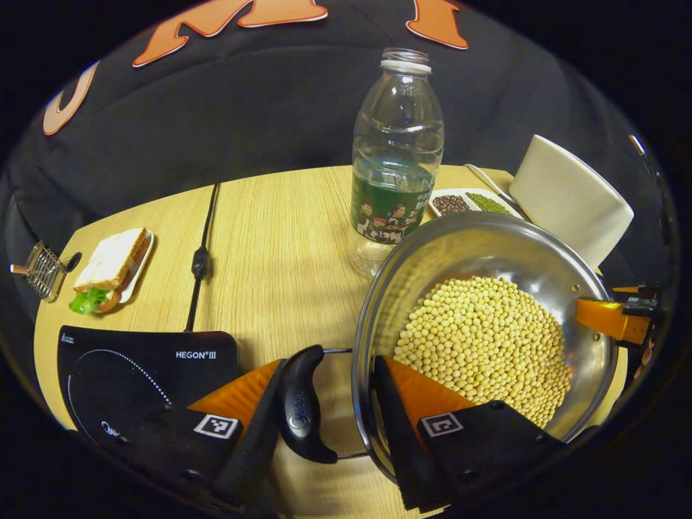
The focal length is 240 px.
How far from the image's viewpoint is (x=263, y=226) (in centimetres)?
27.6

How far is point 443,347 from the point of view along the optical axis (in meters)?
0.170

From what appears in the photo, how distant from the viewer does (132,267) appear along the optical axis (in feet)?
0.666

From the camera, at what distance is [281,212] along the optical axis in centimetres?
29.6

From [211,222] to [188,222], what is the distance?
4.7cm

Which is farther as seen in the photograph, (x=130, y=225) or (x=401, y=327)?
(x=130, y=225)

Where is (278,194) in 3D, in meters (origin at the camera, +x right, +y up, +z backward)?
(-0.100, 0.111, -0.325)

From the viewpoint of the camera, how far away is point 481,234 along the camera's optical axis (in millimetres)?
177

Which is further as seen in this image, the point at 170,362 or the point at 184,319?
the point at 184,319

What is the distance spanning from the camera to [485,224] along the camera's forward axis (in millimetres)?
170

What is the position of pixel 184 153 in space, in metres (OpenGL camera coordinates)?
(-0.291, 0.227, -0.304)

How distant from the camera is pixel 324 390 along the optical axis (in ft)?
0.531

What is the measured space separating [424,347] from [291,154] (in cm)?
39.0

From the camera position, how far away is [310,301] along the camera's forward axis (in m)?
0.212

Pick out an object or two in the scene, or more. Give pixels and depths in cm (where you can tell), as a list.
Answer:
- clear plastic bottle (395, 166)
- light wooden bench (290, 238): 26.5 cm
- small plate (138, 273): 20.6 cm
- black handle (301, 404): 9.4 cm
- black induction cooktop (139, 375)
- pot (485, 251): 19.6 cm

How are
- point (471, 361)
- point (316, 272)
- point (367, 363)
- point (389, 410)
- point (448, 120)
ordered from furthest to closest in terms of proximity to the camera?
point (448, 120), point (316, 272), point (471, 361), point (367, 363), point (389, 410)

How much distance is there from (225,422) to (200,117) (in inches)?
17.62

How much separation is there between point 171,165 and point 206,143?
94 mm
